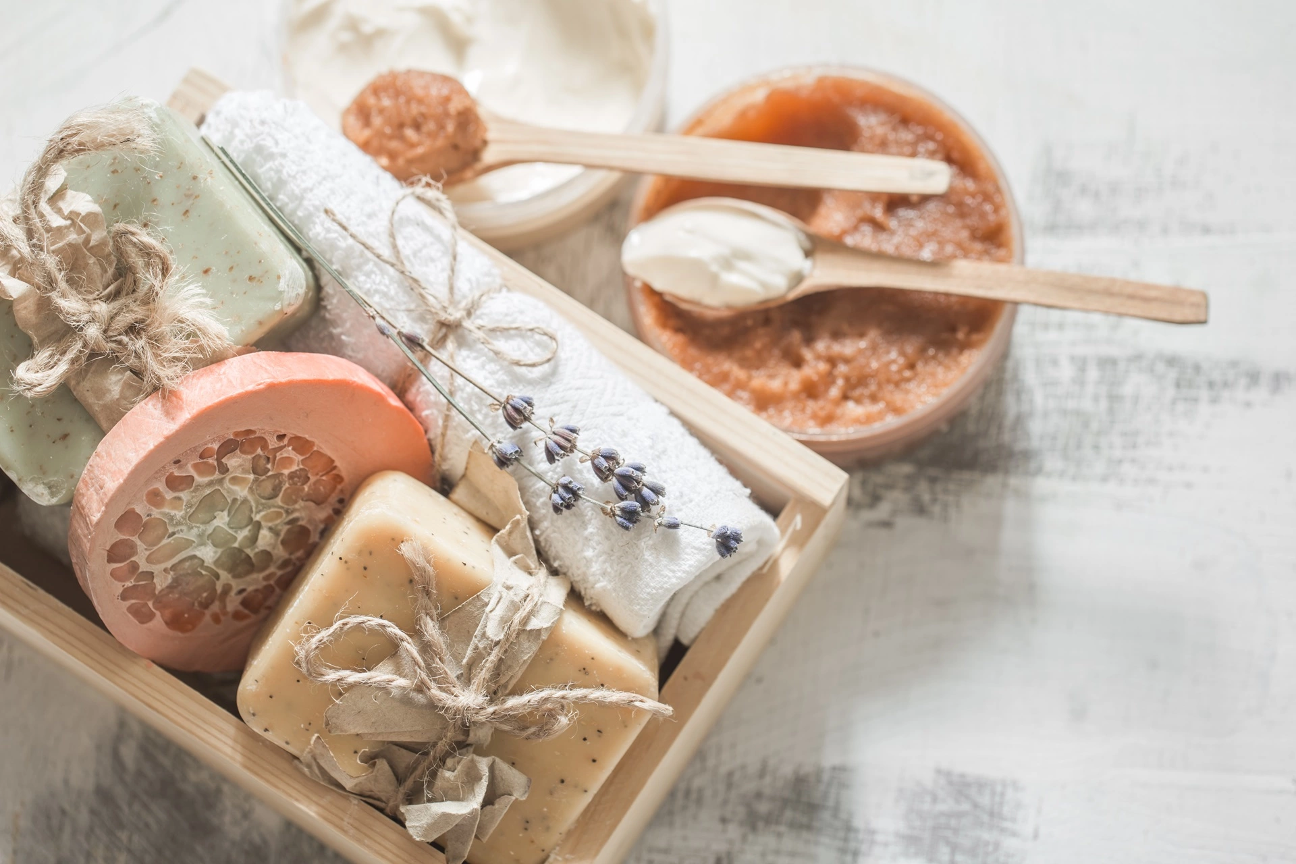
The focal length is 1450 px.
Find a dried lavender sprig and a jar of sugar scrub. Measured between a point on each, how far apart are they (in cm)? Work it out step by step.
Dried lavender sprig: at (415, 341), depth: about 28.7 cm
Jar of sugar scrub: at (848, 332), depth: about 34.8 cm
Difference across the image: about 9.5 cm
Depth difference = 34.8 - 28.7 = 6.1 cm
Total distance = sqrt(difference across the image^2 + depth difference^2) = sqrt(9.5^2 + 6.1^2) = 11.3 cm
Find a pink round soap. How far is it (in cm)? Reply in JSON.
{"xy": [227, 496], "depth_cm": 28.2}
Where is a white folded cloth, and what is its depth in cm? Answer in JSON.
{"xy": [557, 387], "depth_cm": 29.1}
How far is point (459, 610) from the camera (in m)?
0.274
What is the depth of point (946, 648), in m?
0.350
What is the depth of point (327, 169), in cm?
29.7
